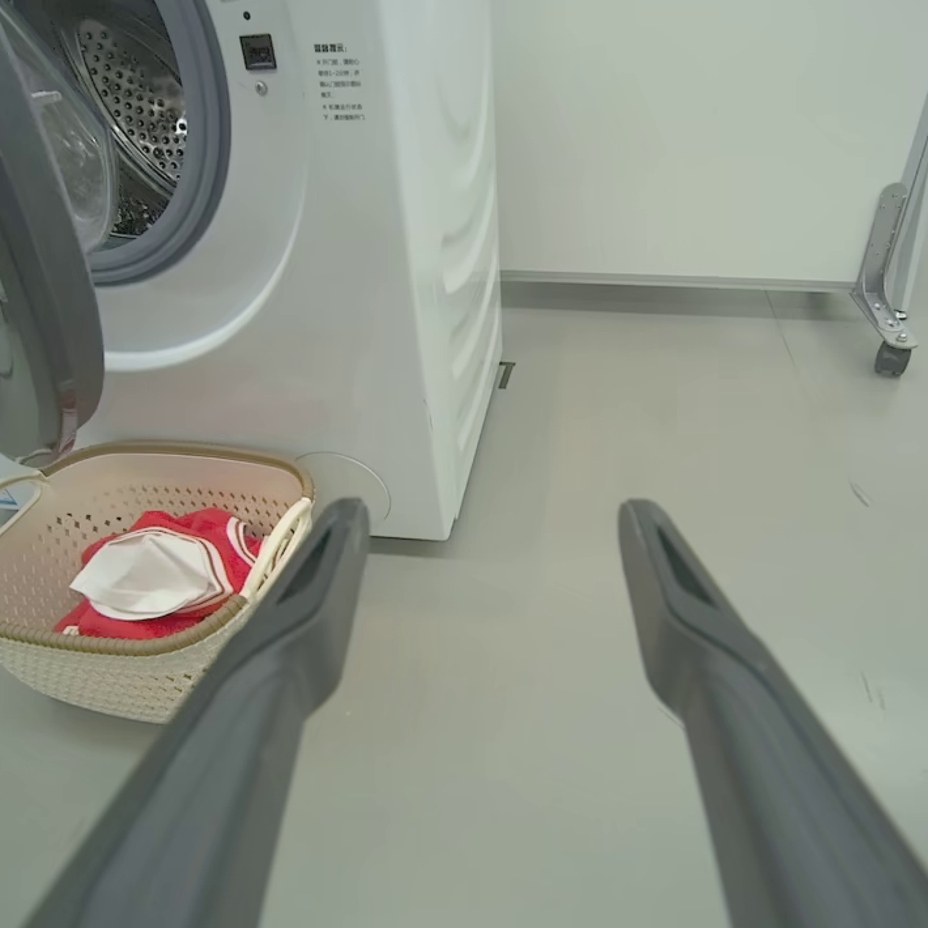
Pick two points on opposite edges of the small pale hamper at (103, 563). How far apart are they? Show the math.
Real span ~ 23.9 cm
Opposite edges: (21, 678), (188, 446)
Span in the image = sqrt((188 - 21)**2 + (678 - 446)**2) = 286 px
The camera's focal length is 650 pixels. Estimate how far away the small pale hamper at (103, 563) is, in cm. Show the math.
Depth = focal length * real span / span in the image = 650 * 23.9 / 286 = 54.3 cm
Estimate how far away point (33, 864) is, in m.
0.457
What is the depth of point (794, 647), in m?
0.585
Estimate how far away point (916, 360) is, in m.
0.959
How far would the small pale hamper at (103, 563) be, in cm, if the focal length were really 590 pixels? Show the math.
Depth = focal length * real span / span in the image = 590 * 23.9 / 286 = 49.3 cm
